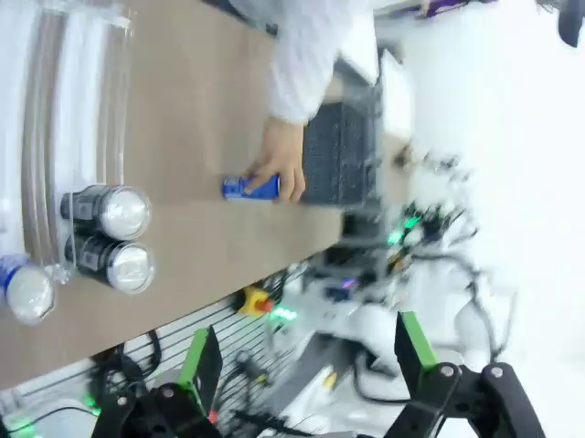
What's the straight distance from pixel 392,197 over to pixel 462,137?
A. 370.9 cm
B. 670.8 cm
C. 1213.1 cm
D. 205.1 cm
D
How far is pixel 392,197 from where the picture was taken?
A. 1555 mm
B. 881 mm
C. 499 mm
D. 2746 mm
D
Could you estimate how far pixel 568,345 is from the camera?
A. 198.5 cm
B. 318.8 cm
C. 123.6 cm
B
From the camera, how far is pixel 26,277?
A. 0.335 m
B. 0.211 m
B
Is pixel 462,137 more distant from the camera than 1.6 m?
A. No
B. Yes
B
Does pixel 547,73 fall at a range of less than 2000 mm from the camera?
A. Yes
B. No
B
